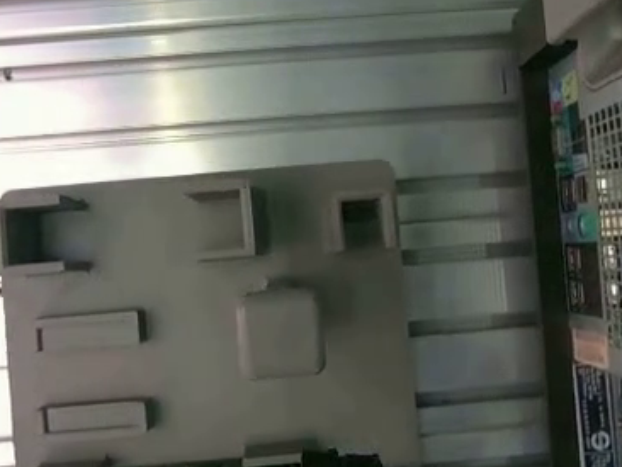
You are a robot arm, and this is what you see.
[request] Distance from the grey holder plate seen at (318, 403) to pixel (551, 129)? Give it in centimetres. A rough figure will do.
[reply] approximately 19 centimetres
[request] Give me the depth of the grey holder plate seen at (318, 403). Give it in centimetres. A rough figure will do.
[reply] approximately 37 centimetres
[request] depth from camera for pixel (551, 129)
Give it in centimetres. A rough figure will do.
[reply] approximately 36 centimetres
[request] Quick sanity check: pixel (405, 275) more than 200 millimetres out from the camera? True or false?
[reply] true
